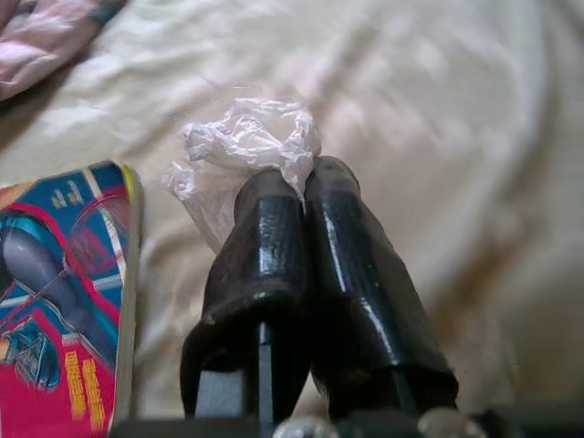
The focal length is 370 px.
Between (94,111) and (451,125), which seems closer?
(451,125)

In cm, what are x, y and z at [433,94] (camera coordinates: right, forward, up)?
(8.9, 22.7, 7.5)

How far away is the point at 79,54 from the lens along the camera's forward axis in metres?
0.297

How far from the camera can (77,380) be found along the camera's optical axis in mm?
164

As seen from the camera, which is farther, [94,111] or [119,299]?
[94,111]

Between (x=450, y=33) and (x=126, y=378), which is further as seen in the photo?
(x=450, y=33)

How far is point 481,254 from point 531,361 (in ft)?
0.160

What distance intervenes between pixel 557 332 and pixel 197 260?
171 mm

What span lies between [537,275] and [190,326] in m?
0.162

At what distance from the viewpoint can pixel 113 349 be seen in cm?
16.9

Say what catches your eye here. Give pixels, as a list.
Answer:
- crumpled clear plastic wrapper (246, 137)

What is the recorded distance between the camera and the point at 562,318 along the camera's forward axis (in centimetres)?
15.8

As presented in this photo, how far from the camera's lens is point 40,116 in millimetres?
269

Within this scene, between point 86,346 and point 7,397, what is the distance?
0.122 ft

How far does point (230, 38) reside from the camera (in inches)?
11.17

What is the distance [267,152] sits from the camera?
0.093 m

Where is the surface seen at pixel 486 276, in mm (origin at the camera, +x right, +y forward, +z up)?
(89, 166, -28)

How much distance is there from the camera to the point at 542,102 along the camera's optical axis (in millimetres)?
209
